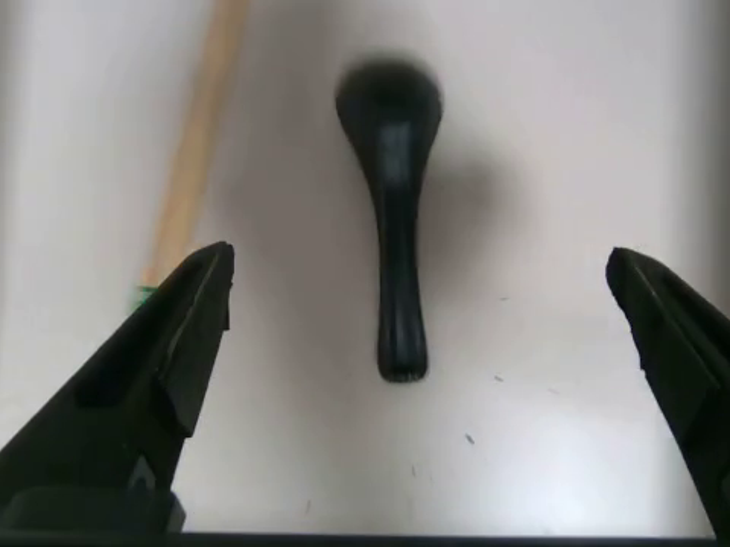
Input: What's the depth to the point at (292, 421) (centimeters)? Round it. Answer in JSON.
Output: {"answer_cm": 23}
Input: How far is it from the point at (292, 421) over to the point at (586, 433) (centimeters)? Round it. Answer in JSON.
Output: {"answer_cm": 14}
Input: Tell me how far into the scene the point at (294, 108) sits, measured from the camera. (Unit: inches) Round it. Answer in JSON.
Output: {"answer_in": 9}
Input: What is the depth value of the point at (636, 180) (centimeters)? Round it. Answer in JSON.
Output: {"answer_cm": 23}
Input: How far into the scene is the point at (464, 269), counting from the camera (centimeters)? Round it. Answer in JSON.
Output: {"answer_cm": 23}
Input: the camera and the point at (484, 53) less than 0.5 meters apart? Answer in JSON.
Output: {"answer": true}
